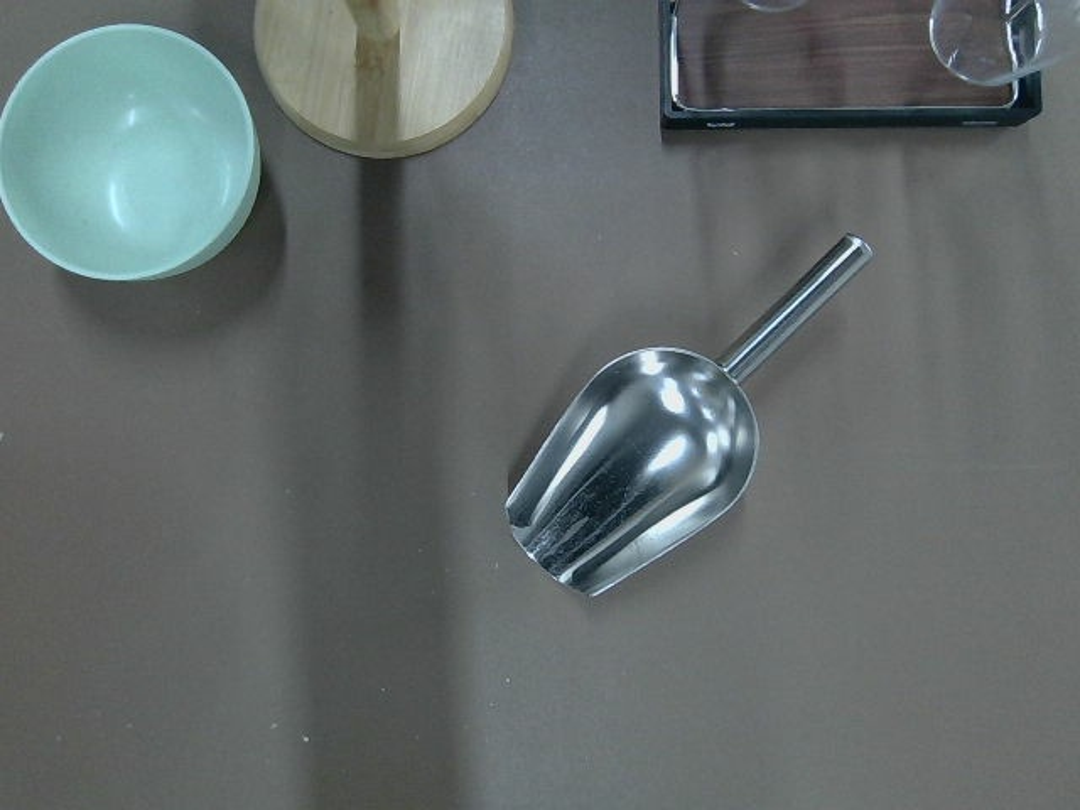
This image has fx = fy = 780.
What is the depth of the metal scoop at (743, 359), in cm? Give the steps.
True size ≈ 23.8 cm
Edge pixels: (540, 563), (862, 241)
Apparent size = √((862 - 540)² + (563 - 241)²) = 455 px
Distance from the camera = focal length · true size / apparent size = 780 · 23.8 / 455 = 40.8 cm
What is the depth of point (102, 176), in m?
0.436
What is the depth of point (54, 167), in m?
0.420
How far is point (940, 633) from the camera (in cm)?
43.6
